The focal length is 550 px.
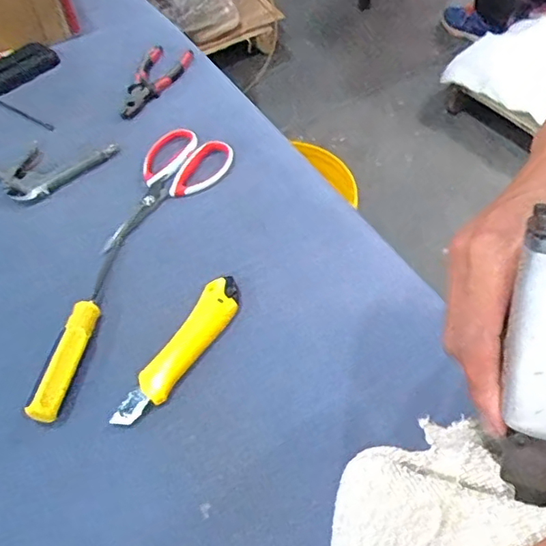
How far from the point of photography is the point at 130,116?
71.4 cm

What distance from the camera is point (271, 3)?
2188mm

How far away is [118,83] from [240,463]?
72.6 centimetres

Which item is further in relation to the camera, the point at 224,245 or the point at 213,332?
the point at 224,245

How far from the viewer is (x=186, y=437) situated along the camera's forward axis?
0.46 metres

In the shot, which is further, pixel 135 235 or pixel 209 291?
pixel 135 235

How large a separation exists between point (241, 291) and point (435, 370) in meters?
0.20

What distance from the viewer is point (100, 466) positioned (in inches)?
17.79

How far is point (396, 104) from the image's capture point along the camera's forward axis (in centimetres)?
185.0

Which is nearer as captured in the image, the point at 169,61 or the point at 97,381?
the point at 97,381

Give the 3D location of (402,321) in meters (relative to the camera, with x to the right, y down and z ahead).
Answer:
(0.121, 0.046, 0.513)

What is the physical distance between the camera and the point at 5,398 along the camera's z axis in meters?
0.50

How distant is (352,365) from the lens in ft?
1.63

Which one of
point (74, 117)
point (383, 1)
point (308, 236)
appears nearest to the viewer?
point (308, 236)

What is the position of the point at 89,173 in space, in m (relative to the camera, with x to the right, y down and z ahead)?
(-0.220, -0.119, 0.659)

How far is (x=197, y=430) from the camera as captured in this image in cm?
46.4

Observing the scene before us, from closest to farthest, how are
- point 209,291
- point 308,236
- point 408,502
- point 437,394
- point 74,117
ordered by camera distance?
point 408,502, point 437,394, point 209,291, point 308,236, point 74,117

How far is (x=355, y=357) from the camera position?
1.644ft

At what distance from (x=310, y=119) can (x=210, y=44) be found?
0.50m

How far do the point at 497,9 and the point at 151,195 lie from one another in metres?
1.67

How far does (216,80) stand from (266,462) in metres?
0.53

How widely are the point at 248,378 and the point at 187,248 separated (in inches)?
6.44

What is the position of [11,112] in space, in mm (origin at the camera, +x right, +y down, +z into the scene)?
(-363, -223, 762)
